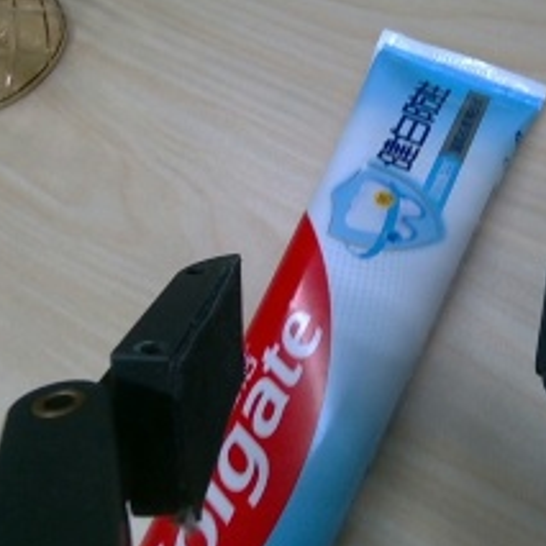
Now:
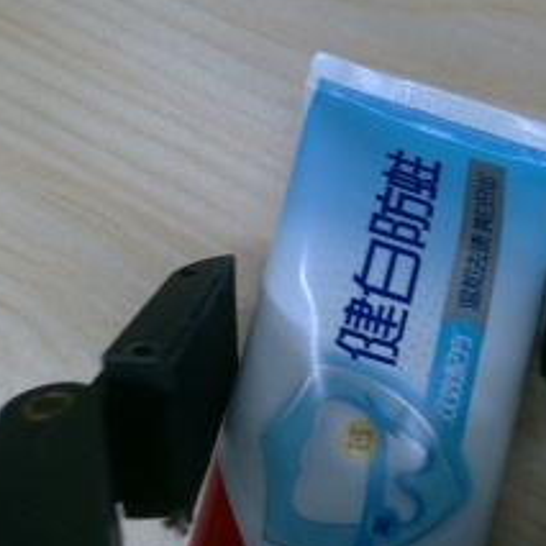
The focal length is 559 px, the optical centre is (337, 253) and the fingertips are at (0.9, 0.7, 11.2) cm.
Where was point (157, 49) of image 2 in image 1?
[274, 40]
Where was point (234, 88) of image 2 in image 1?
[321, 60]
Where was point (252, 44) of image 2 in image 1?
[333, 37]
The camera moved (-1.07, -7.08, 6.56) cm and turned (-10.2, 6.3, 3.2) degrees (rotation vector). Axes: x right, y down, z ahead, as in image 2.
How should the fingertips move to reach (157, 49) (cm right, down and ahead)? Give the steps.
In image 1: (274, 40)
Lens distortion: small
Without the rotation = (274, 40) rotated by (10.2, -6.3, -3.2) degrees = (186, -84)
Disparity in y = -84 - 49 = -133 px
Pixels from centre = -84 - 253 = -337 px
Depth = (focal length * move down - pixels from centre * move ahead) / disparity = (559 * (-7.08) - (-337) * 6.56) / (-133) = (-3957.72 - (-2210.72)) / (-133) = -1747 / (-133) = 13.1 cm
Right of the camera = (x - centre x) * depth / focal length = (157 - 337) * 13.1 / 559 = -4.2 cm
Down from the camera = (y - centre y) * depth / focal length = (49 - 253) * 13.1 / 559 = -4.8 cm
From the fingertips = (right, down, depth) - fingertips = (-4.2, -4.8, 13.1) - (0.9, 0.7, 11.2) = (-5.1, -5.5, 1.9) cm
Between the fingers? no
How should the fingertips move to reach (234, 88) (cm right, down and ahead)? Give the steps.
In image 1: (321, 60)
Lens distortion: small
Without the rotation = (321, 60) rotated by (10.2, -6.3, -3.2) degrees = (240, -60)
Disparity in y = -60 - 88 = -148 px
Pixels from centre = -60 - 253 = -313 px
Depth = (focal length * move down - pixels from centre * move ahead) / disparity = (559 * (-7.08) - (-313) * 6.56) / (-148) = (-3957.72 - (-2053.28)) / (-148) = -1904.44 / (-148) = 12.9 cm
Right of the camera = (x - centre x) * depth / focal length = (234 - 337) * 12.9 / 559 = -2.4 cm
Down from the camera = (y - centre y) * depth / focal length = (88 - 253) * 12.9 / 559 = -3.8 cm
From the fingertips = (right, down, depth) - fingertips = (-2.4, -3.8, 12.9) - (0.9, 0.7, 11.2) = (-3.3, -4.5, 1.7) cm
Between the fingers? no
